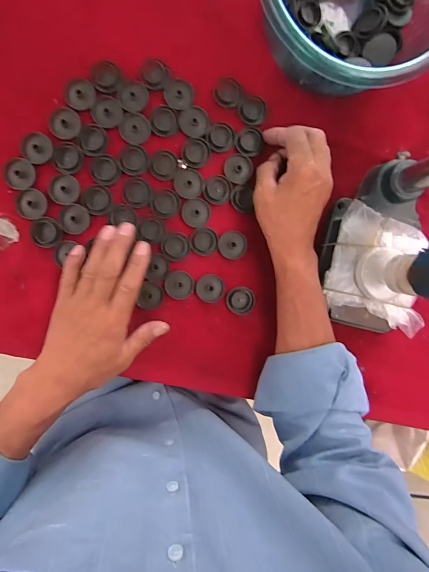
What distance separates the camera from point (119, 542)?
0.227 m

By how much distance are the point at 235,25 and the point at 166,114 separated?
120 mm

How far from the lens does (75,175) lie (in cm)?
35.4

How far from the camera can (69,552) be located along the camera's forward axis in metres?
0.214

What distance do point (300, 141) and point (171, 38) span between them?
0.615 feet

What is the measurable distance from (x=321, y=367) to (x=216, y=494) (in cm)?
15.6

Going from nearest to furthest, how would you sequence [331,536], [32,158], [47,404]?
[331,536], [47,404], [32,158]

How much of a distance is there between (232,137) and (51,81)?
20.8 cm

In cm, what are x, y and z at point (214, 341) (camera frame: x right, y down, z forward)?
(0.0, 6.8, 39.0)

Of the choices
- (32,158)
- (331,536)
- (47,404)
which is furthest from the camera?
(32,158)

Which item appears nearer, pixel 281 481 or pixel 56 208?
pixel 281 481

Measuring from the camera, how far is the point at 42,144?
0.347 metres

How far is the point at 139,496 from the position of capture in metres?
0.277

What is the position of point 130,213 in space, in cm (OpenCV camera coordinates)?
(-9.5, -8.1, 36.0)

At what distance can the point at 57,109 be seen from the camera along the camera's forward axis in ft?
1.143

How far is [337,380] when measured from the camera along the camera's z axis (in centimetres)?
33.2

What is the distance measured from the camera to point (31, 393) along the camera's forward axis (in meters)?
0.307

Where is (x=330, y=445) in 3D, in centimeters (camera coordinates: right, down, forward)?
(11.9, 16.4, 32.8)

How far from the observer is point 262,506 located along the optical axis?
0.270 meters

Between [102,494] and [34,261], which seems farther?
[34,261]

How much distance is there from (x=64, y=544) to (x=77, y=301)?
19.8cm

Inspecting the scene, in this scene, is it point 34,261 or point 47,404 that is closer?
point 47,404
